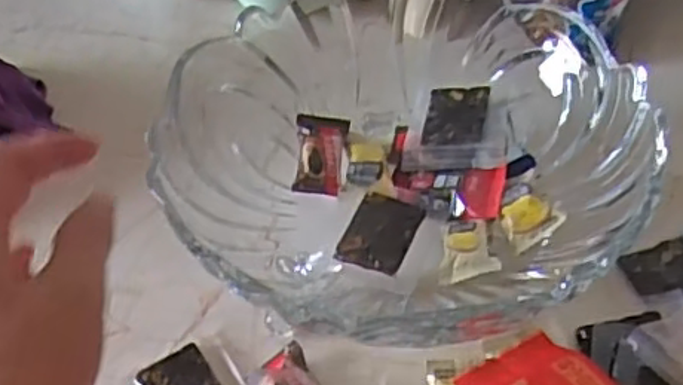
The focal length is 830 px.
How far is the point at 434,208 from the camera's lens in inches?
16.68

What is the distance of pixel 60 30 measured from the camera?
2.039 ft

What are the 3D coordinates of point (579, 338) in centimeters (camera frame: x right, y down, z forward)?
(11.7, 7.1, 40.6)

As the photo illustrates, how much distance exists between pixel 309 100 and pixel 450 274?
134mm

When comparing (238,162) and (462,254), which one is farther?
(238,162)

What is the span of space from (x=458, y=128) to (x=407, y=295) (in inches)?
3.93

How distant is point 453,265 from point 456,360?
0.046 m

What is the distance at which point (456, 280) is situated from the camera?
1.298ft

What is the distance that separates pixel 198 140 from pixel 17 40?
26.1 cm

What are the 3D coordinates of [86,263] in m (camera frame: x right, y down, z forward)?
(-0.088, 0.025, 0.290)

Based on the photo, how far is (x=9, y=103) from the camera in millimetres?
512

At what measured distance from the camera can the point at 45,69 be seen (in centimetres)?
58.4

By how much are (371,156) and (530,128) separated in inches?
3.39

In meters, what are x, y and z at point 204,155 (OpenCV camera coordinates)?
(-0.070, -0.019, 0.427)

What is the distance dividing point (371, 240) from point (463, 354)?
71 millimetres

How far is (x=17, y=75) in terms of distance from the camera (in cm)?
53.9

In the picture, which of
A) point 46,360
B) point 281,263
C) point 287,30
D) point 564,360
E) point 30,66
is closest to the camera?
point 46,360

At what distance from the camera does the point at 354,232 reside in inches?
16.17

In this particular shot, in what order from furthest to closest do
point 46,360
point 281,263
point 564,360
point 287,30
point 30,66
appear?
1. point 30,66
2. point 287,30
3. point 281,263
4. point 564,360
5. point 46,360

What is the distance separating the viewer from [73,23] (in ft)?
2.059

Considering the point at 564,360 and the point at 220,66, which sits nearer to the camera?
the point at 564,360

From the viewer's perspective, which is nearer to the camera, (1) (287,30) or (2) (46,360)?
(2) (46,360)

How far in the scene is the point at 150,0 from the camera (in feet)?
2.095
